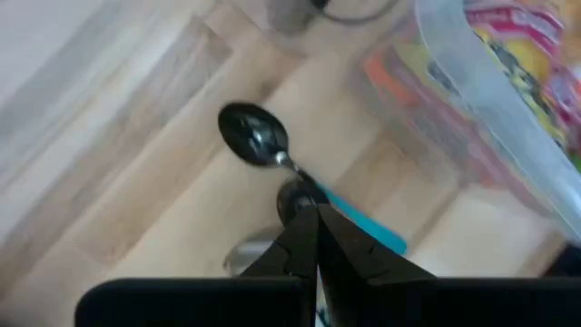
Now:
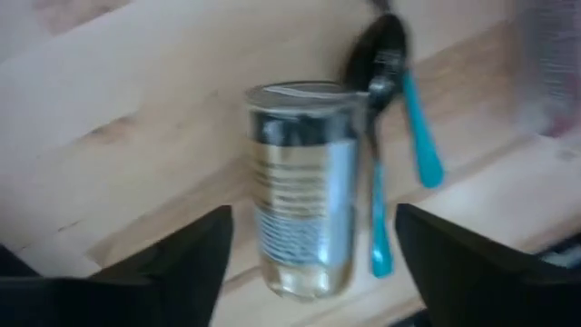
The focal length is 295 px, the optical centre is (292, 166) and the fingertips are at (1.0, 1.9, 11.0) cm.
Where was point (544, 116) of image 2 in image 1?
[454, 170]
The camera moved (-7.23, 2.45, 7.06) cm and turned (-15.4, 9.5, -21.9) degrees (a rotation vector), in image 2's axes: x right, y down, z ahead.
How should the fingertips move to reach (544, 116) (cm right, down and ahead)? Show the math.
Same point in image 1: (454, 170)
Lens distortion: small
Corrected for the turn = (454, 170) rotated by (15.4, -9.5, 21.9) degrees = (399, 142)
Disparity in x = 399 − 544 = -145 px
Pixels from centre = 399 − 292 = 107 px
Depth = (focal length × move right − pixels from centre × move ahead) ÷ disparity = (295 × (-7.23) − 107 × 7.06) ÷ (-145) = (-2132.85 − 755.42) ÷ (-145) = -2888.27 ÷ (-145) = 19.9 cm
Right of the camera ≈ 17.3 cm
Down from the camera ≈ -3.4 cm
From the fingertips = (right, down, depth) − fingertips = (17.3, -3.4, 19.9) − (1.0, 1.9, 11.0) = (16.3, -5.3, 8.9) cm
Between the fingers? no
